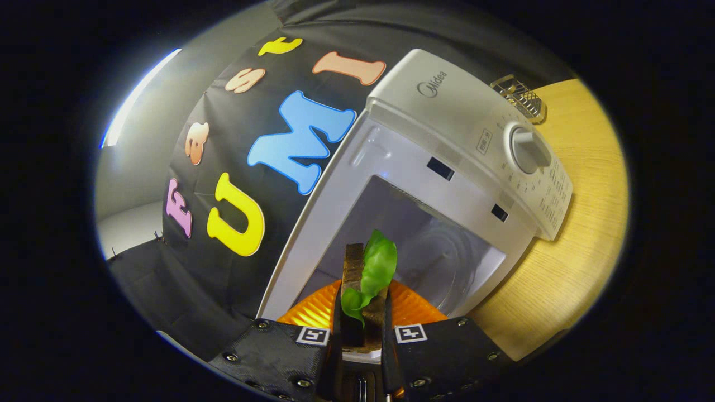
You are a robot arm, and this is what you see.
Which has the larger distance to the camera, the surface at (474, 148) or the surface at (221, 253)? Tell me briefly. Looks like the surface at (221, 253).
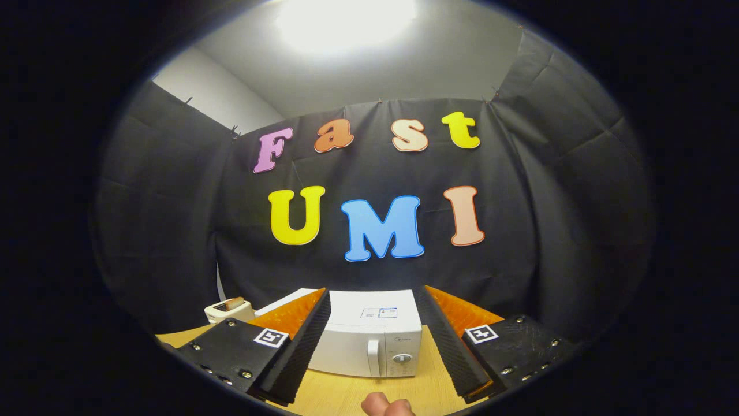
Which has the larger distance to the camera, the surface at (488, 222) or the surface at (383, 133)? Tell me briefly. Looks like the surface at (383, 133).
